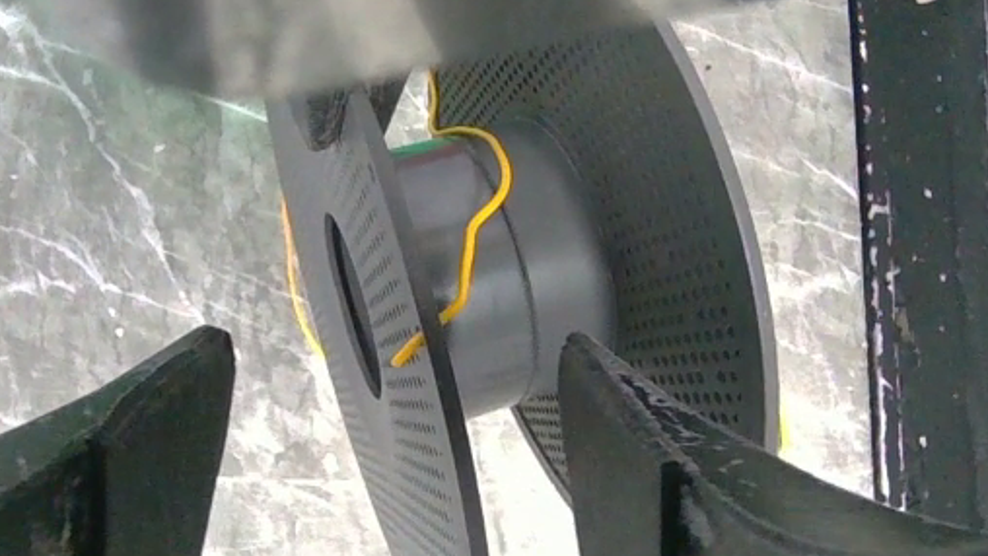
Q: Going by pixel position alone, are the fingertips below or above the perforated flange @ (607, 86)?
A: below
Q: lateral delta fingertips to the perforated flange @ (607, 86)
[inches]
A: right 1.9 in
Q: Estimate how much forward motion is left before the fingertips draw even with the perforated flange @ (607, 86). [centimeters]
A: approx. 7.5 cm
